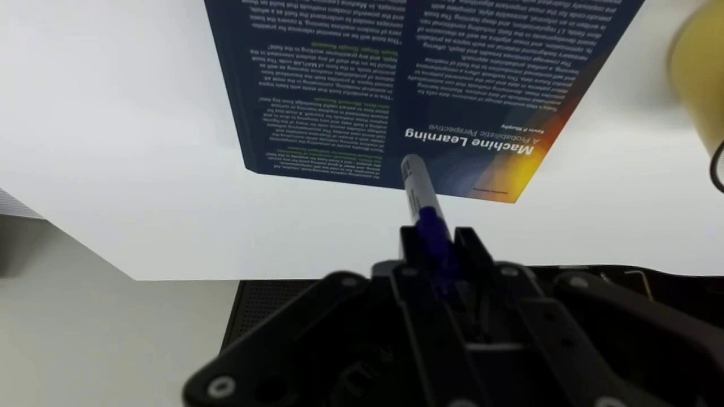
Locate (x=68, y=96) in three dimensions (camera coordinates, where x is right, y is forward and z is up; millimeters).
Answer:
(-231, 325, 86)

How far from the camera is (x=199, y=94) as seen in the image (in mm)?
309

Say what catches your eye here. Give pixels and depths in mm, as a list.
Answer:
- marker [419, 186]: 213 mm

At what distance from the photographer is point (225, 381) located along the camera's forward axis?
0.084 metres

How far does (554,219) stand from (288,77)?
0.965ft

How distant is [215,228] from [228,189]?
85 millimetres

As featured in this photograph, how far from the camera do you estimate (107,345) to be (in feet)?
3.057

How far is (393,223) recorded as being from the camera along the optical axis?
0.422 meters

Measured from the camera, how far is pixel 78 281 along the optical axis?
3.262 feet

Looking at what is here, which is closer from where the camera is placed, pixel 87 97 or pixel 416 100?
pixel 416 100

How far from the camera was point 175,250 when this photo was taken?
52.2 centimetres

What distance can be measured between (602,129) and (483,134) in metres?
0.110

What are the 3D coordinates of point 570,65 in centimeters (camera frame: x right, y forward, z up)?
(10.7, 21.6, 7.3)

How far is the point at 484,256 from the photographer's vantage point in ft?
0.456

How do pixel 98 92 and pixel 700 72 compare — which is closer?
pixel 700 72

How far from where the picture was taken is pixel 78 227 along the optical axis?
49.7 cm

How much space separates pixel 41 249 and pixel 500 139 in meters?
1.177

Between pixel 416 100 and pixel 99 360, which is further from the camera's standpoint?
pixel 99 360
